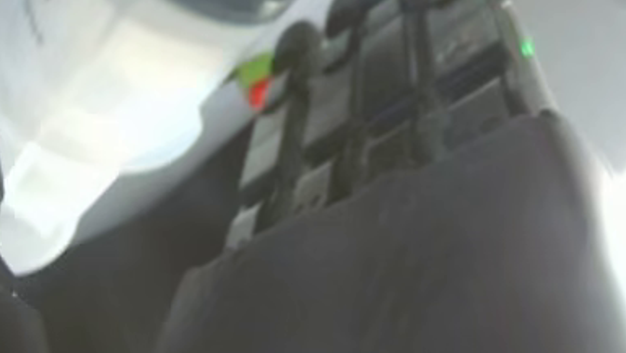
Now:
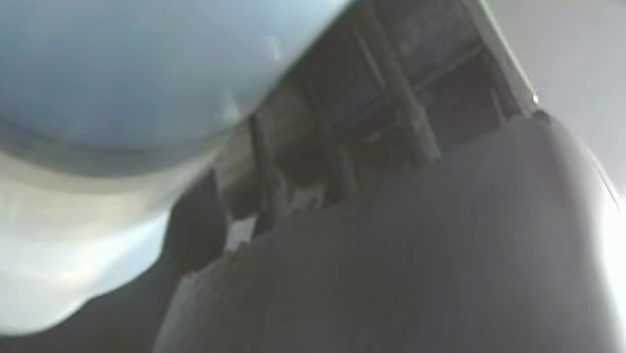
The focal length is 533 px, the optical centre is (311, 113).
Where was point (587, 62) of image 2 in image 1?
[550, 65]
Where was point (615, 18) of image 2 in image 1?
[575, 23]
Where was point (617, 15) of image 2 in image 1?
[576, 20]
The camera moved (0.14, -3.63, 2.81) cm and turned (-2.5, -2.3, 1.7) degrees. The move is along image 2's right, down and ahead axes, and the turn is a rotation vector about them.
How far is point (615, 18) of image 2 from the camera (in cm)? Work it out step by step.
Match in image 1: (575, 23)
Lens distortion: small
Without the rotation = (575, 23) rotated by (2.5, 2.3, -1.7) degrees = (601, -12)
Parallax in y = -12 - 18 = -30 px
Pixels from centre = -12 - 113 = -125 px
Depth = (focal length · move down - pixels from centre · move ahead) / parallax = (533 · (-3.63) - (-125) · 2.81) / (-30) = (-1934.79 - (-351.25)) / (-30) = -1583.54 / (-30) = 52.8 cm
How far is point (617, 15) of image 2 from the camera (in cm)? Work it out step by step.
Match in image 1: (576, 20)
Lens distortion: small
Without the rotation = (576, 20) rotated by (2.5, 2.3, -1.7) degrees = (602, -15)
Parallax in y = -15 - 15 = -30 px
Pixels from centre = -15 - 113 = -128 px
Depth = (focal length · move down - pixels from centre · move ahead) / parallax = (533 · (-3.63) - (-128) · 2.81) / (-30) = (-1934.79 - (-359.68)) / (-30) = -1575.11 / (-30) = 52.5 cm
